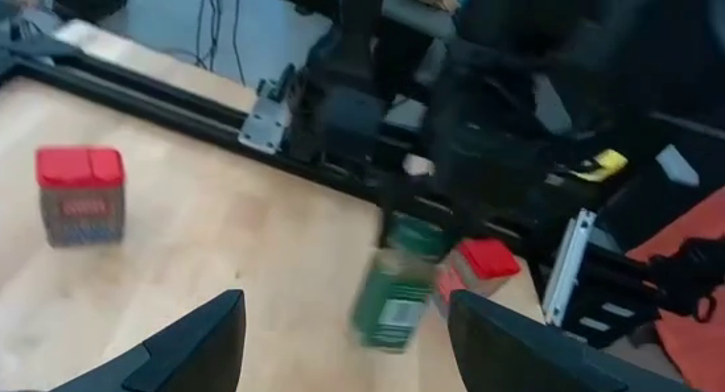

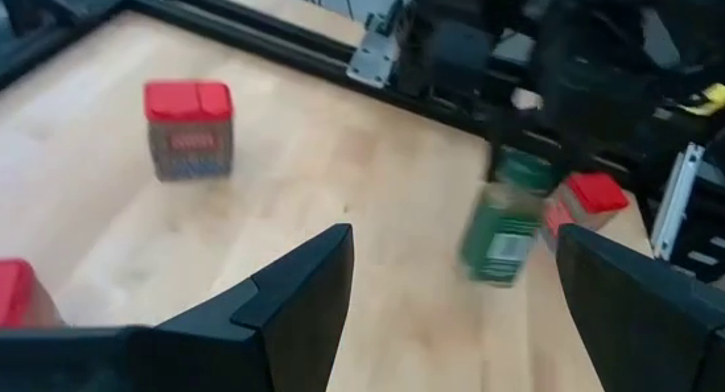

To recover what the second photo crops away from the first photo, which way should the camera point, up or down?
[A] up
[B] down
A

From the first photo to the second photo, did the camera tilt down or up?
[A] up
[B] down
B

